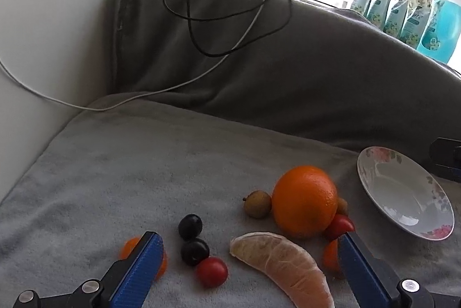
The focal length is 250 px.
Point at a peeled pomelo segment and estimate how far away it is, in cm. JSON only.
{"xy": [289, 275], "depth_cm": 19.7}
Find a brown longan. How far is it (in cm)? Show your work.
Pixel: (257, 204)
Opposite edges: (257, 190), (257, 219)
Size in pixels = 219 - 190 = 29 px
Actual size ≈ 2.8 cm
Depth = focal length · actual size / size in pixels = 250 · 2.8 / 29 = 24.1 cm
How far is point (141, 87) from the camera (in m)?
0.377
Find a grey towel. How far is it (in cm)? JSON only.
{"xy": [92, 189], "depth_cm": 22.1}
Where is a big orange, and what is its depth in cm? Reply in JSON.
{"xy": [305, 201], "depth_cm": 21.4}
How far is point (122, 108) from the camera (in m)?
0.327
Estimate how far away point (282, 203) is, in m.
0.224
